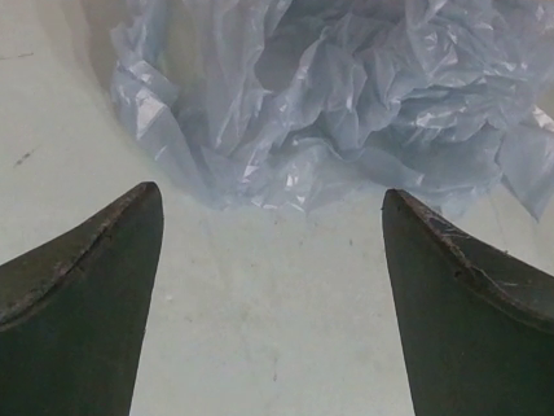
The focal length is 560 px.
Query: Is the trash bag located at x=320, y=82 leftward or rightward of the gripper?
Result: Right.
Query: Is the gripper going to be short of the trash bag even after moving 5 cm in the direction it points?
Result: Yes.
